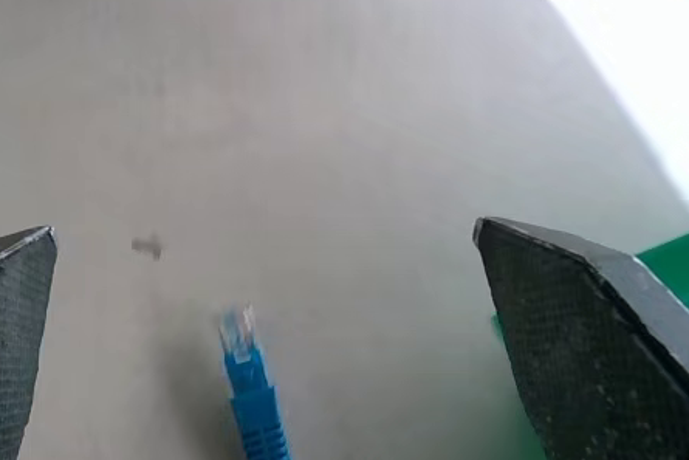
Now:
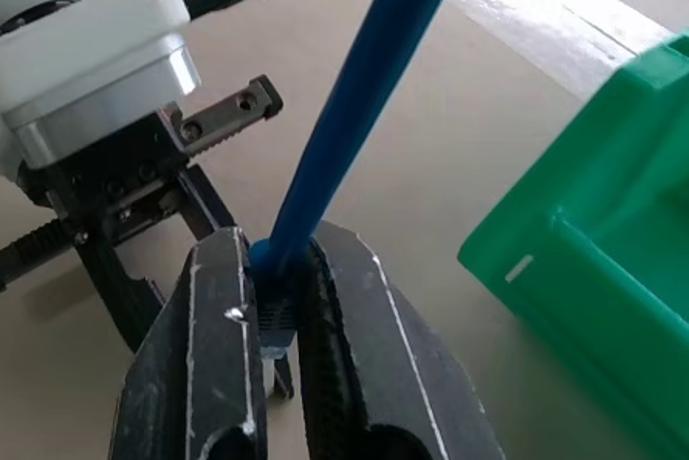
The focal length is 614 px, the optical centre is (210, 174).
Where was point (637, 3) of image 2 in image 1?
out of view
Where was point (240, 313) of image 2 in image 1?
on the gripper
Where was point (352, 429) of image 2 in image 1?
on the gripper
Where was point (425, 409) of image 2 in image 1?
on the gripper
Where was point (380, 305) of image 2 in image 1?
on the gripper
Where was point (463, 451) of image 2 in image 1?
on the gripper
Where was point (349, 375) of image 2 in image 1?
on the gripper
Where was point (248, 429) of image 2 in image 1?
on the gripper
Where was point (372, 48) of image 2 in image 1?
on the gripper
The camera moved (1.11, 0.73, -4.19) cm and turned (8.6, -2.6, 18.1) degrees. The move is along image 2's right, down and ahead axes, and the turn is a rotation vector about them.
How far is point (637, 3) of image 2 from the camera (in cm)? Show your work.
In image 1: out of view, so can't triangulate
Depth ~ 32.3 cm
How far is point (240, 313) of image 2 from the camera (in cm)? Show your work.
In image 1: it moves with the camera, so can't triangulate
Depth ~ 7.0 cm
